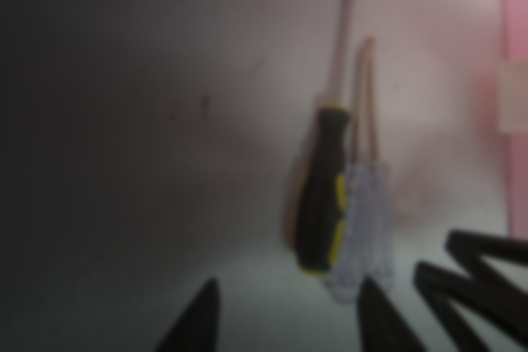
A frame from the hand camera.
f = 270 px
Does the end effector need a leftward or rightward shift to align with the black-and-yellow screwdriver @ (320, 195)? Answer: right
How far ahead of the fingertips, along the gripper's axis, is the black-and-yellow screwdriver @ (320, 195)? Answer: ~49 millimetres
